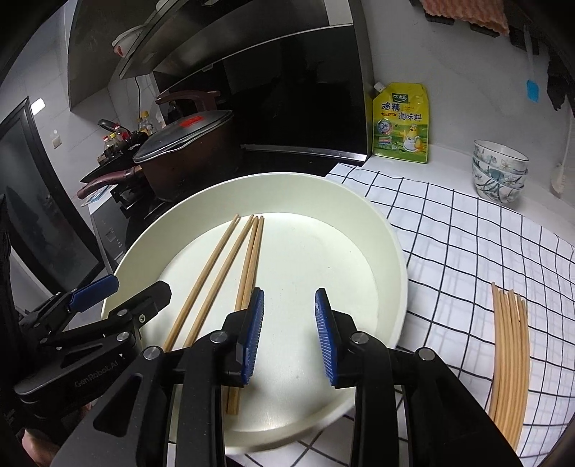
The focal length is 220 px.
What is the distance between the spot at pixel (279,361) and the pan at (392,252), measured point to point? 12.7 cm
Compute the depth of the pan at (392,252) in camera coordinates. 15.9 cm
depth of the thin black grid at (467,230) 24.0 cm
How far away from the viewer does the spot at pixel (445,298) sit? 18.9 cm
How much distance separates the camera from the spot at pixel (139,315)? 10.4 cm
